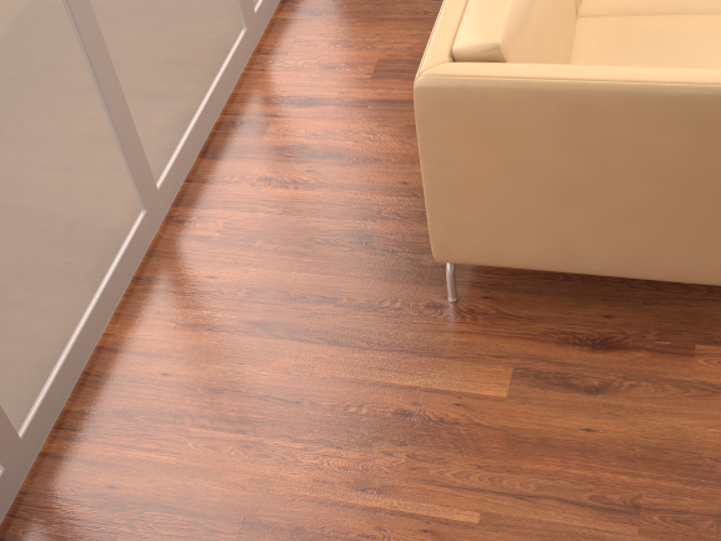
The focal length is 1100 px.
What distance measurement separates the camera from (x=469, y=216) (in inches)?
117

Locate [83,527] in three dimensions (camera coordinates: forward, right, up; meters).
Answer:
(2.86, -0.74, -0.68)

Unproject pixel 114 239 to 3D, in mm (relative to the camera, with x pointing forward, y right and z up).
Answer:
(3373, -760, 96)

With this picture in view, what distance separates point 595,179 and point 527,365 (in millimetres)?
568

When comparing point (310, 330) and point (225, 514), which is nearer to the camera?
point (225, 514)

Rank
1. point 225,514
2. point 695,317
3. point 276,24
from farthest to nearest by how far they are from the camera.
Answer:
point 276,24 → point 695,317 → point 225,514

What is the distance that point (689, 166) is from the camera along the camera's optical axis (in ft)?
8.80

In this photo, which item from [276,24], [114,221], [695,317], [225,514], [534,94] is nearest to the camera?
[534,94]

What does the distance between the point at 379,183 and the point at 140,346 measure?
97 centimetres

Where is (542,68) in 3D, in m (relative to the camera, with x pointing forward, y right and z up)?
(2.65, 0.43, 0.47)

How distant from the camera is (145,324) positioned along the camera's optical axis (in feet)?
11.0

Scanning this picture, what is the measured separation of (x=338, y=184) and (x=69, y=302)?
1.02m

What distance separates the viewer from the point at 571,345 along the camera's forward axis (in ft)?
10.1

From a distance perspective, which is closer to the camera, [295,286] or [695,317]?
[695,317]

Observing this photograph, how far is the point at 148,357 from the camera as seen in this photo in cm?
326

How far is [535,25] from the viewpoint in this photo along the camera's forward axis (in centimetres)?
288

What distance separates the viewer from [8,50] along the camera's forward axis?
2.77 meters

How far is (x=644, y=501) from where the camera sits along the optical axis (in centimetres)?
270

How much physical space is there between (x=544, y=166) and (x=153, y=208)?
1388 millimetres

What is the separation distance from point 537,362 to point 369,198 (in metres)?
0.89

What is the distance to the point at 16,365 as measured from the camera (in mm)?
2912

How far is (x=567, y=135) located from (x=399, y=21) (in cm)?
177

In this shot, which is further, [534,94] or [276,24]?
[276,24]
